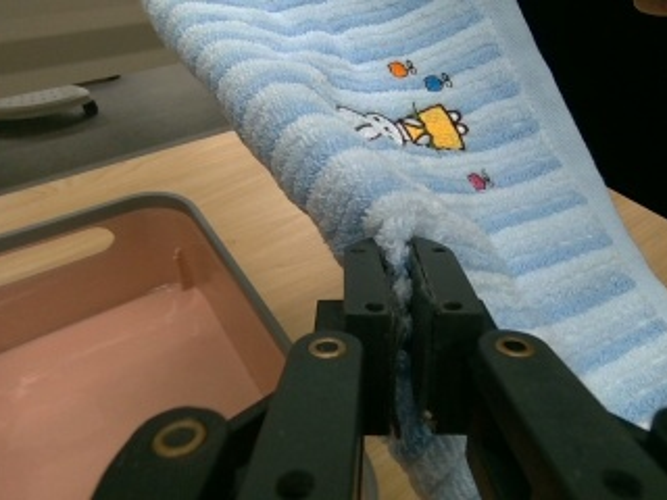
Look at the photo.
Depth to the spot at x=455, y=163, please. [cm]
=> 17.6 cm
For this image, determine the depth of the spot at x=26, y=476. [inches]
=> 10.5 in
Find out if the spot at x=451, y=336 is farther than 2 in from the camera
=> yes
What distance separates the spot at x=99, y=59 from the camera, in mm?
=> 1281 mm
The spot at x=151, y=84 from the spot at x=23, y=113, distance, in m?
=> 0.526 m
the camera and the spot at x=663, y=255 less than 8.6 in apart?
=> no
